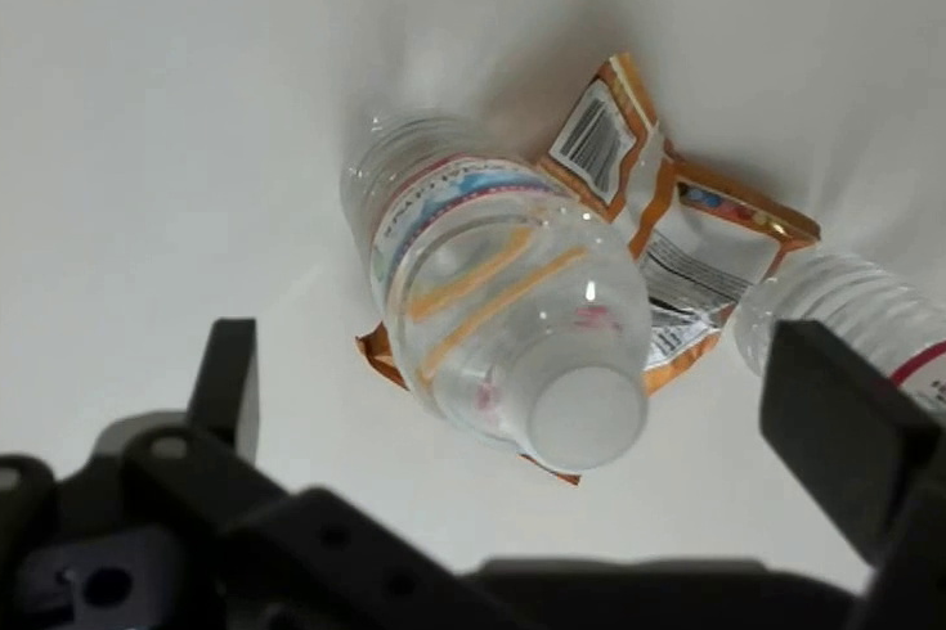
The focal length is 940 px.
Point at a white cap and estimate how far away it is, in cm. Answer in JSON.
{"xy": [584, 421], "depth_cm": 19.9}
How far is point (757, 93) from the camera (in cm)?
37.4
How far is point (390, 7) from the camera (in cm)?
34.9
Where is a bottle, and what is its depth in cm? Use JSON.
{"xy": [505, 277], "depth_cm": 21.1}
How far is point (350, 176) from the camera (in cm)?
36.7
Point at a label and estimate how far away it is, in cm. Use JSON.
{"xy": [460, 180], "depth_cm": 24.8}
